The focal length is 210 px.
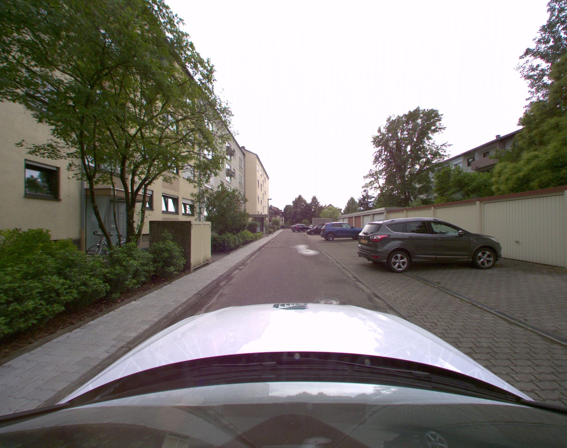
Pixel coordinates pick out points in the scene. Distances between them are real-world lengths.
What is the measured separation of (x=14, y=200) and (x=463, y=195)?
76.1ft

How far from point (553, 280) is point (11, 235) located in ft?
44.0

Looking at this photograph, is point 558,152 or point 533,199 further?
point 558,152

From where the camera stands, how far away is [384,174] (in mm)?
37060

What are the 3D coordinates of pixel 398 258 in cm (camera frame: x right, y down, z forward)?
(350, 110, 671)

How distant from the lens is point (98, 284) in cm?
334

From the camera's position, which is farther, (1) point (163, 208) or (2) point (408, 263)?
(1) point (163, 208)

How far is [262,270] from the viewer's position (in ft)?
23.9

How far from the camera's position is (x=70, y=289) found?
9.67 ft

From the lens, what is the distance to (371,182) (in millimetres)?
42233

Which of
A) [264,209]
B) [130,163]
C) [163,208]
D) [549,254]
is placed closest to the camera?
[130,163]

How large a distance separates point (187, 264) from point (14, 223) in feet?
16.2

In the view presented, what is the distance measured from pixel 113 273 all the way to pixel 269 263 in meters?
5.19

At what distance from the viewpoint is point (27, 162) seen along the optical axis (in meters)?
6.39

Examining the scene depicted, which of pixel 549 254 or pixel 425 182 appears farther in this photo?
pixel 425 182

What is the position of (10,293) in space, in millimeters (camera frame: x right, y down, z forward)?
(-3071, 771, 2356)

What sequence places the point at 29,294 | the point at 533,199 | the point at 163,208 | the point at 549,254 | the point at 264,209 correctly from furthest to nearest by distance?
the point at 264,209 → the point at 163,208 → the point at 533,199 → the point at 549,254 → the point at 29,294

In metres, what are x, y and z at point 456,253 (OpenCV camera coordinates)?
(5.28, 0.95, 6.63)

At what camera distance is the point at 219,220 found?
39.0 ft

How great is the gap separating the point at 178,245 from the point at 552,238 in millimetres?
11509

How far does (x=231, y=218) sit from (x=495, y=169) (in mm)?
14773

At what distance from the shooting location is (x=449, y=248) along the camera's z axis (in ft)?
21.8

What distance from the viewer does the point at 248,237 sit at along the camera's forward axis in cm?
1489
